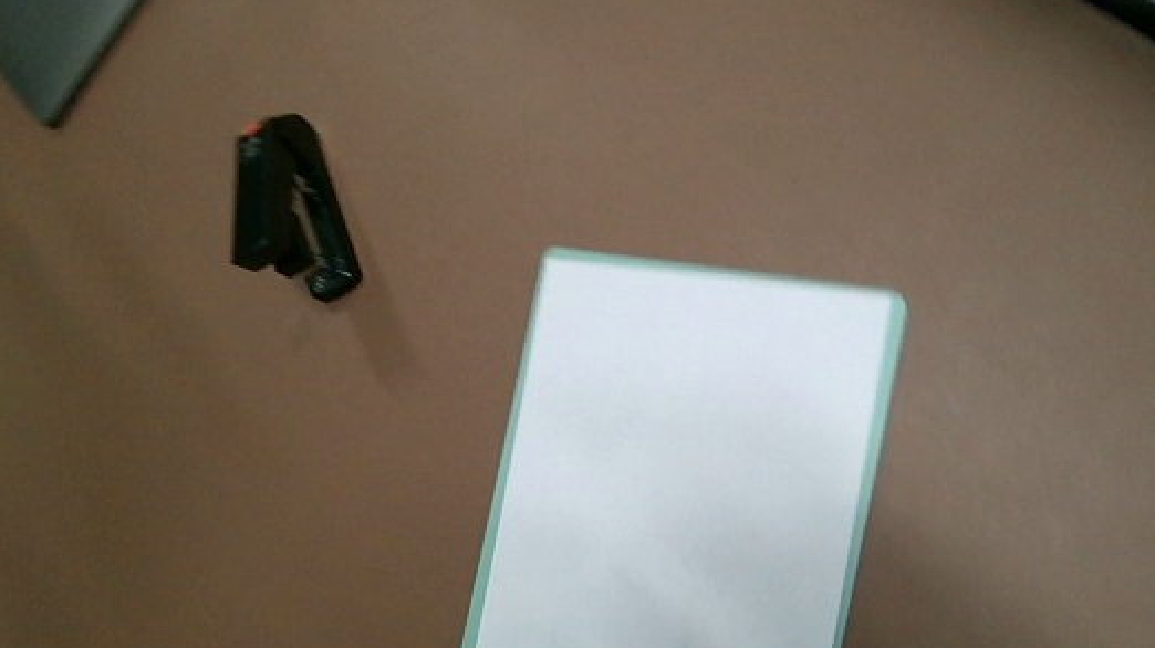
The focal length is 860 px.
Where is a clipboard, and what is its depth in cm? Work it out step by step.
Pixel: (678, 509)
Edge pixels: (492, 502), (853, 577)
Apparent size = sqrt((853 - 492)**2 + (577 - 502)**2) = 369 px
Real size ~ 22.1 cm
Distance from the camera = focal length * real size / apparent size = 860 * 22.1 / 369 = 51.5 cm
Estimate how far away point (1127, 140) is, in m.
0.438
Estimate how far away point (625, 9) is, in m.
0.550
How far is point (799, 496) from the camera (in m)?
0.474
